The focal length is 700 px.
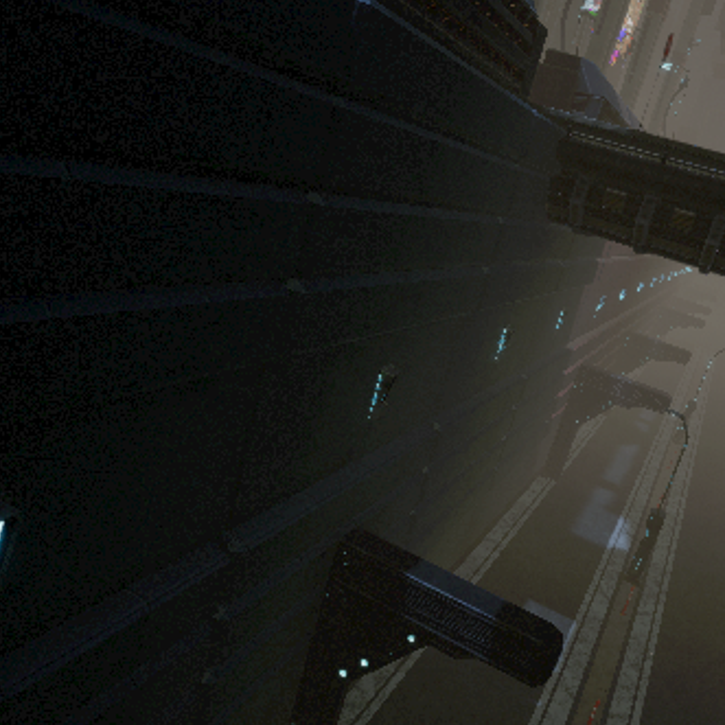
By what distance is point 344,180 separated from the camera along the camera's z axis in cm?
732

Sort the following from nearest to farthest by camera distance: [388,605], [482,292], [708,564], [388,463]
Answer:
[388,605], [388,463], [482,292], [708,564]

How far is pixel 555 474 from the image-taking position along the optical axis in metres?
27.5

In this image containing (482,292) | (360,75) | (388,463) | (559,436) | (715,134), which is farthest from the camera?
(715,134)

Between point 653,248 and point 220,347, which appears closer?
point 220,347

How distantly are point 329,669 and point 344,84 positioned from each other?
896cm

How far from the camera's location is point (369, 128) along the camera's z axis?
24.1ft

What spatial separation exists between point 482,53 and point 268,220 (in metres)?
5.54

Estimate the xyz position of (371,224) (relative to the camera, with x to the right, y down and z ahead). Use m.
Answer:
(0.14, -1.58, 8.12)

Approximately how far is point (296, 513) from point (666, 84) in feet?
160

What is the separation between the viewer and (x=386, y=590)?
34.6 feet

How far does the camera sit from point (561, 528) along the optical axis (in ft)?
77.7

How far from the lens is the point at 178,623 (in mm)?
7696

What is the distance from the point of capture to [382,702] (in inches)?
572

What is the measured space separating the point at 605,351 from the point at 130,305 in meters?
29.5

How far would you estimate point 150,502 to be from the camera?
22.6ft

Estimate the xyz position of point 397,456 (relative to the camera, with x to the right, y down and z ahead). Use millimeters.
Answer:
(651, 1606, 11866)

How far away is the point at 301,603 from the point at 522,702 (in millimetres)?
7622

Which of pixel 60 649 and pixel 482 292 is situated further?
pixel 482 292

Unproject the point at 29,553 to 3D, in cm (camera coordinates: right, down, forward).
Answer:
(-255, 149, 583)

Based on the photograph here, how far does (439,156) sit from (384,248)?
1.50m

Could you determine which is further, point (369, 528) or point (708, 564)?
point (708, 564)

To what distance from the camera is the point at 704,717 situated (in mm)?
15965
